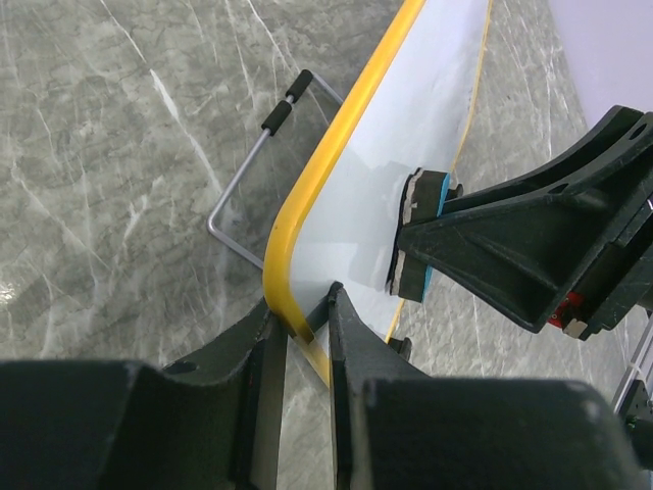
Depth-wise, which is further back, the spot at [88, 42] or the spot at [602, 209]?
The spot at [88, 42]
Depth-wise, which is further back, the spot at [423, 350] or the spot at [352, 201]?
The spot at [423, 350]
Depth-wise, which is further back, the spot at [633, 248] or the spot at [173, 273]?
The spot at [173, 273]
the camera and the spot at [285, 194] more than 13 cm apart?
Yes
